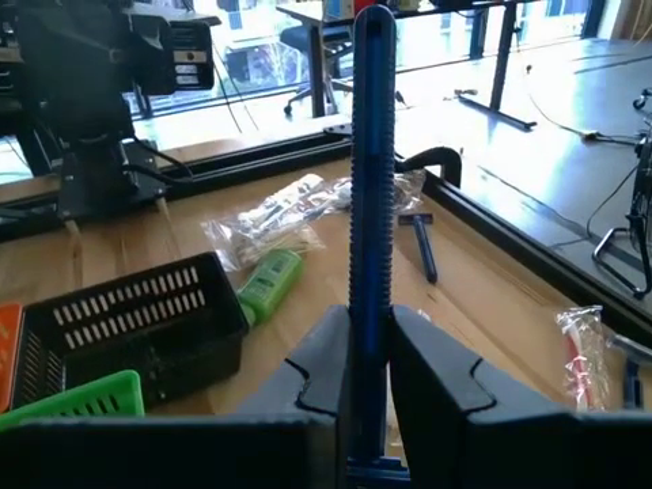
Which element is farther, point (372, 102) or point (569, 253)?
point (569, 253)

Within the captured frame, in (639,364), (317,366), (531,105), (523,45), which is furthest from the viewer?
(523,45)

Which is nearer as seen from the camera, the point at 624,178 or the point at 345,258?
the point at 345,258

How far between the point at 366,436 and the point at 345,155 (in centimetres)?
58.7

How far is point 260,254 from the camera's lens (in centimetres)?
43.7

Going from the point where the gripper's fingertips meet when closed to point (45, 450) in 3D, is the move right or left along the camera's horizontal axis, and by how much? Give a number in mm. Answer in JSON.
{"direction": "left", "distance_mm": 34}

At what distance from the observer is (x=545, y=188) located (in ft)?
7.461

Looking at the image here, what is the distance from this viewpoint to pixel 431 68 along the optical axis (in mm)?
3901

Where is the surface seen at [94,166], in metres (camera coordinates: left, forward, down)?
(0.275, 0.524, -0.093)

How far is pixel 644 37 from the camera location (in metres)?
4.681

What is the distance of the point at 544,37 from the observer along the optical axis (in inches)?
176.36

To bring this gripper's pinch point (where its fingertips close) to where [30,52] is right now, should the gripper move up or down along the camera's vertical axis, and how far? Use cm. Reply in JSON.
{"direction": "up", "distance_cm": 15.1}

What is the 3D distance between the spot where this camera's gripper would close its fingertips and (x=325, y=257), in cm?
35.2

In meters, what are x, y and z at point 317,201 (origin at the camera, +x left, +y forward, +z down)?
(0.010, 0.502, -0.049)

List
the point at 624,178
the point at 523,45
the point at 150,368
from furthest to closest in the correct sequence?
1. the point at 523,45
2. the point at 624,178
3. the point at 150,368

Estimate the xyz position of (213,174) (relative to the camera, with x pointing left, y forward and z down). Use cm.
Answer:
(15.3, 60.2, -9.6)

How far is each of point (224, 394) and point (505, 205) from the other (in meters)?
2.081

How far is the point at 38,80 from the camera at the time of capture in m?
0.315

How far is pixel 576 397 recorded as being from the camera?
0.980 feet

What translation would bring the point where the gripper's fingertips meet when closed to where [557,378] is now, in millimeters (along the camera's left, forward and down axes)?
(-160, 213, 81)

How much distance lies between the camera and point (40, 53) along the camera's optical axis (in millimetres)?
304

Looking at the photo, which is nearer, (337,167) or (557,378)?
(557,378)

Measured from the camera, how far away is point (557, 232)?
193.5cm

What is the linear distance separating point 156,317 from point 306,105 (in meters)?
3.183

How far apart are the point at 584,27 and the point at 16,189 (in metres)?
5.531

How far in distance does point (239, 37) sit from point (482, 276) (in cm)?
325.9

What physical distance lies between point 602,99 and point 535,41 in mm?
1586
